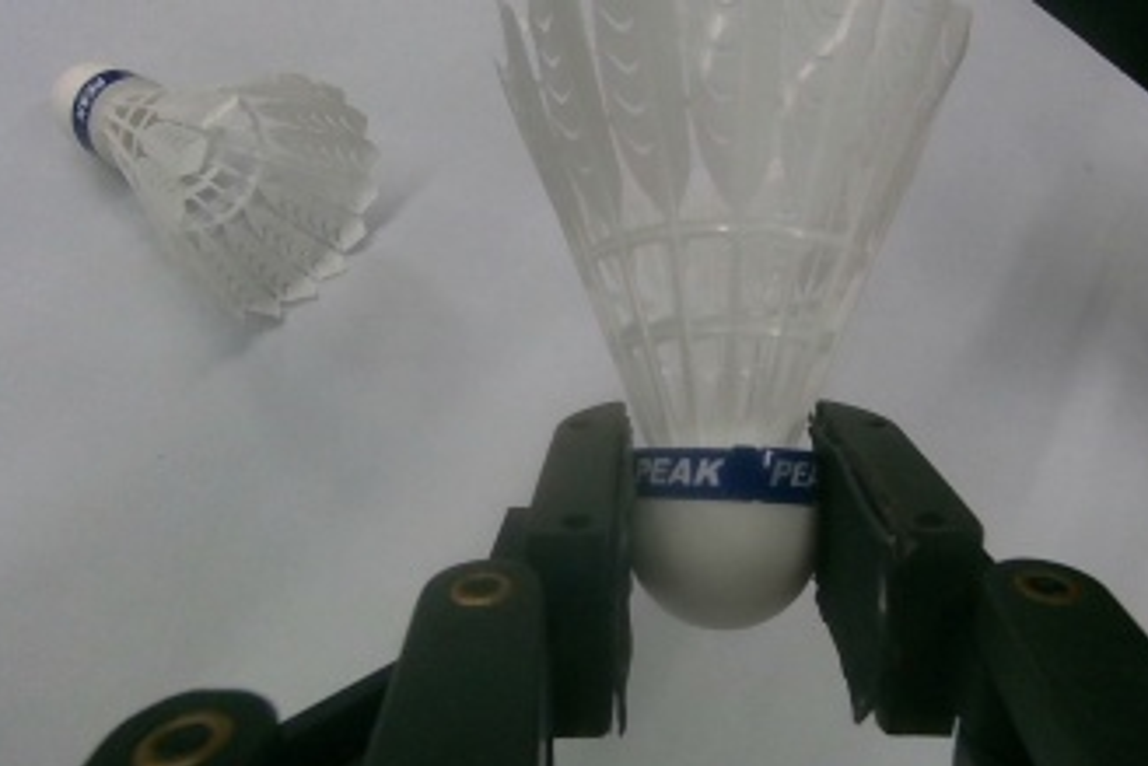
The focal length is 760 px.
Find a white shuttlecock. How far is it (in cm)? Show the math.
Position in the image: (243, 159)
Endpoints: (152, 214), (315, 82)
Size in the image = √((315 - 152)² + (214 - 82)²) = 210 px
True size ≈ 4.9 cm
Distance from the camera = focal length × true size / size in the image = 760 × 4.9 / 210 = 17.7 cm
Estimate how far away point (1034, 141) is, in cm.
34.5
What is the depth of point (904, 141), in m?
0.079
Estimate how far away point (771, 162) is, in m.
0.073
